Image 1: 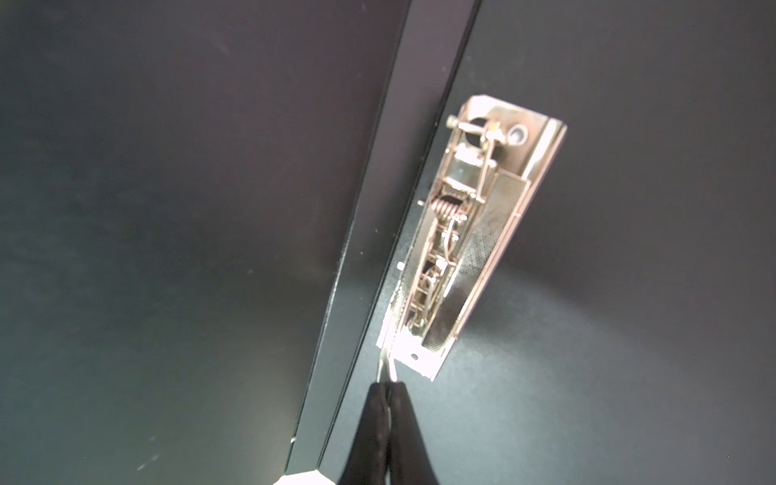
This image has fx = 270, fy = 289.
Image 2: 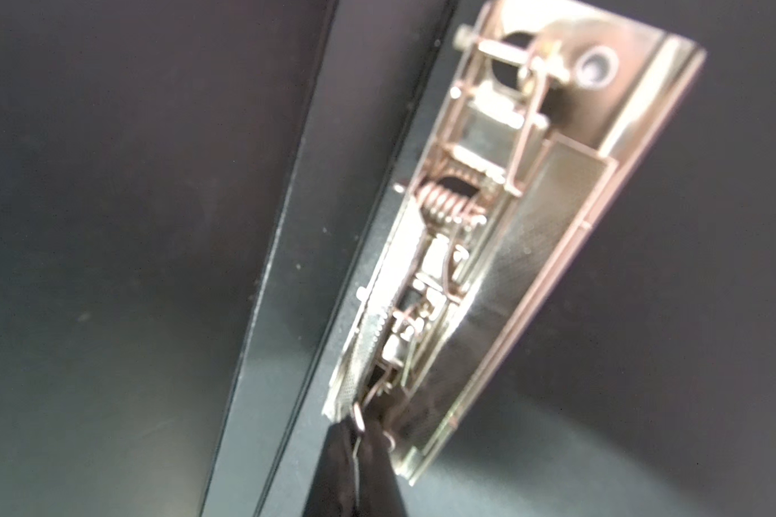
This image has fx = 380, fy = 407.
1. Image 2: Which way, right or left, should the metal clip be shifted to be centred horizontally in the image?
left
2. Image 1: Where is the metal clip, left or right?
right
